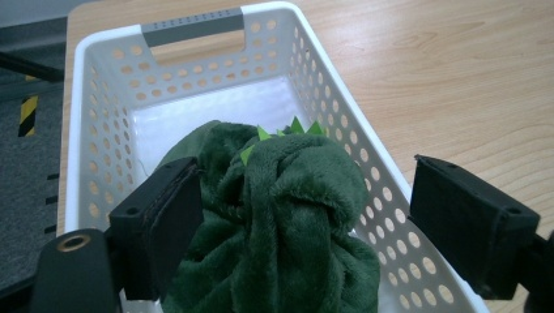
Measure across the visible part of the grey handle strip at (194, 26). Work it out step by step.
True size ≈ 7.7 cm
Opposite edges: (144, 36), (241, 18)
Apparent size = sqrt((241 - 144)^2 + (36 - 18)^2) = 99 px
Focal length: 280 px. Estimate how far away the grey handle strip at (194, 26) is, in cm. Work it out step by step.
Depth = focal length * true size / apparent size = 280 * 7.7 / 99 = 21.8 cm
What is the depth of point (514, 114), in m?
0.276
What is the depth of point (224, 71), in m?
0.263
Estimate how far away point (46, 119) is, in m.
0.997
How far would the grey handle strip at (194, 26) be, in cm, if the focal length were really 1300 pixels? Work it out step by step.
Depth = focal length * true size / apparent size = 1300 * 7.7 / 99 = 101.1 cm
